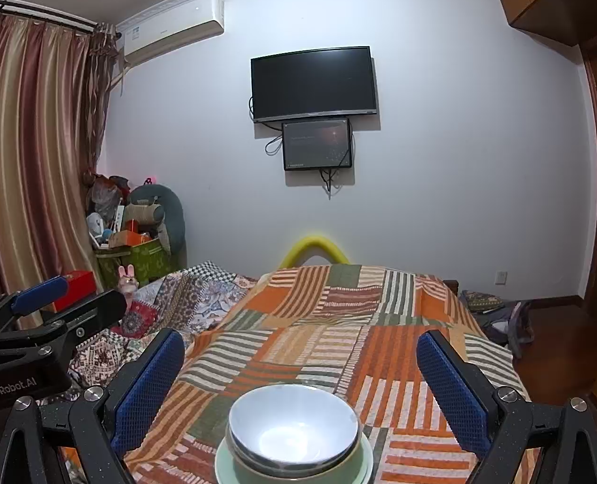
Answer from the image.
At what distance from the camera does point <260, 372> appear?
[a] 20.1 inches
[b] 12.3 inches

a

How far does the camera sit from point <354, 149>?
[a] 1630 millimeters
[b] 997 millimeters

a

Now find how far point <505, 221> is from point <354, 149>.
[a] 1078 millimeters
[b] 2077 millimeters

a

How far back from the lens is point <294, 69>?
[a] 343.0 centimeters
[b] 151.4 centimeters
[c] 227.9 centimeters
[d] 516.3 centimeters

b

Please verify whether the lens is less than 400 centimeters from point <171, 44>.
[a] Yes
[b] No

a

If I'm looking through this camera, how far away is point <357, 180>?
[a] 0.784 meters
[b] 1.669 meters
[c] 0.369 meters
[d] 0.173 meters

b

